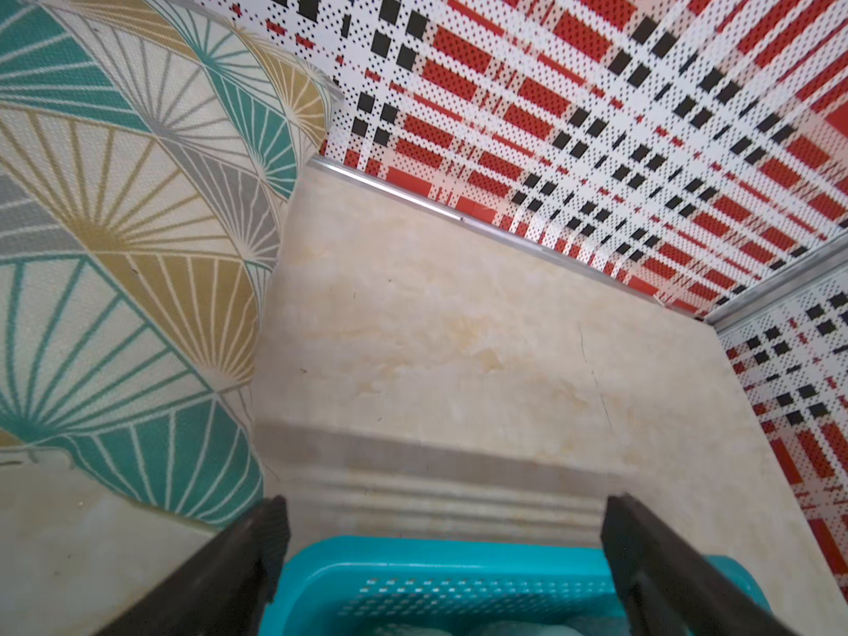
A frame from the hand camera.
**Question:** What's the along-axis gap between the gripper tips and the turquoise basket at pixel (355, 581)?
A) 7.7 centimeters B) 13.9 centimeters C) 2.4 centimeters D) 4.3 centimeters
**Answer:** D

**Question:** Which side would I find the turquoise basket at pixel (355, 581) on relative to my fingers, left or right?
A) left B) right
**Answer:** A

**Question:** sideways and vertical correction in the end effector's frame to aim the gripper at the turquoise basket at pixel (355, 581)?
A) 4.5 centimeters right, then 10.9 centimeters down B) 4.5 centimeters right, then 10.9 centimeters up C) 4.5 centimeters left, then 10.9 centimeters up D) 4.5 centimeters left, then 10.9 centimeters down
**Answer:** D

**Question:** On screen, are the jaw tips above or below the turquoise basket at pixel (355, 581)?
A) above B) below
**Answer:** A

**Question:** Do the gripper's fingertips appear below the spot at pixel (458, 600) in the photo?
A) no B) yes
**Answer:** A

